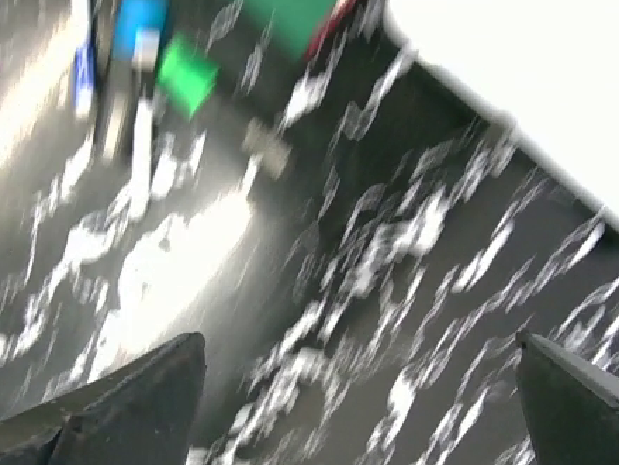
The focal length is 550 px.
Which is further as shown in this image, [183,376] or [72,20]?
[72,20]

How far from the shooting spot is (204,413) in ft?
1.411

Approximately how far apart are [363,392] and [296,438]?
0.067m

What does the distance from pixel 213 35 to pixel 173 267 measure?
16.0 cm

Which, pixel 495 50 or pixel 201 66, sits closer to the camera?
pixel 495 50

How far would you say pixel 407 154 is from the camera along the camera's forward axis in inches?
15.54

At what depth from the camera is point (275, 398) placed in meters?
0.429

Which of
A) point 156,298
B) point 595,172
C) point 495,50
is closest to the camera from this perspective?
point 495,50

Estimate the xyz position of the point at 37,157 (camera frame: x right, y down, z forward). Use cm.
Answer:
(-18.1, -4.9, 38.8)

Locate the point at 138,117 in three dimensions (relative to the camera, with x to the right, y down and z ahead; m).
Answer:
(-0.109, -0.073, 0.370)

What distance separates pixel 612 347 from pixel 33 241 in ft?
1.485

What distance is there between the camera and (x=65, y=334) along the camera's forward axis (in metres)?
0.414

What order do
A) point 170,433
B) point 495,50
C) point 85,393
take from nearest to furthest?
point 85,393, point 170,433, point 495,50

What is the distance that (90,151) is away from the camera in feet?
1.272

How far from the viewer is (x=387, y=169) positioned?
396 millimetres

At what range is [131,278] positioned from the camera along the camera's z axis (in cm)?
40.7

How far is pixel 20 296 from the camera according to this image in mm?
407

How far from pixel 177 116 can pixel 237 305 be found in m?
0.139

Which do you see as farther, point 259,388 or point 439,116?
point 259,388

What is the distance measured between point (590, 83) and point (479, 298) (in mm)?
173

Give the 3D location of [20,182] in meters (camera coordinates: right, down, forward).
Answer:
(-0.193, -0.033, 0.391)

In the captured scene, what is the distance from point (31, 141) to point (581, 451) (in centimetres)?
38.5

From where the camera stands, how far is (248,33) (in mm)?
376
